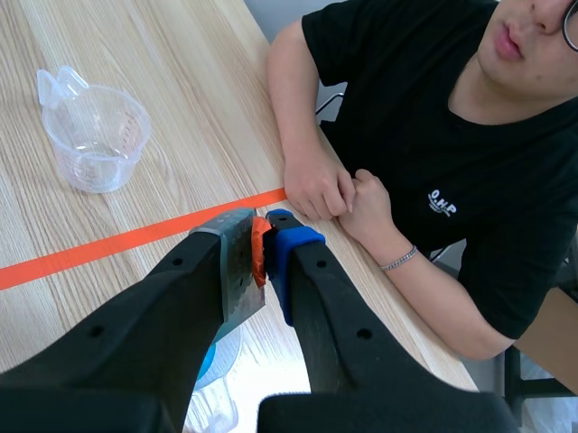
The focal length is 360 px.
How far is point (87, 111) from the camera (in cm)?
36.9
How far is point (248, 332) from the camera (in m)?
0.415
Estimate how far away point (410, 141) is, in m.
0.575
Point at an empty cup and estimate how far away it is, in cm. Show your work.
Position in the image: (93, 135)
Endpoints: (62, 175), (101, 86)
Apparent size = √((101 − 62)² + (175 − 86)²) = 97 px
Physical size ≈ 10.1 cm
Distance from the camera = focal length × physical size / apparent size = 360 × 10.1 / 97 = 37.5 cm
